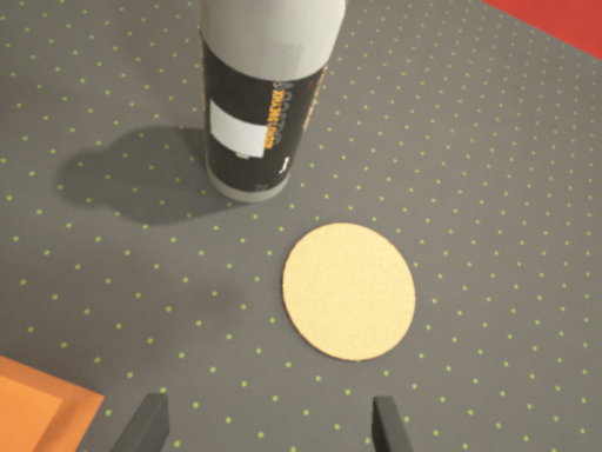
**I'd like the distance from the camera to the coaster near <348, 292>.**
The distance between the lens and the coaster near <348, 292> is 0.248 m.

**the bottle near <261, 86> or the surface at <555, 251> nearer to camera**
When the bottle near <261, 86> and the surface at <555, 251> are compared by distance to the camera, the closer is the bottle near <261, 86>.

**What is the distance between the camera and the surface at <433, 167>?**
The camera sees the surface at <433, 167> at a depth of 0.312 m.

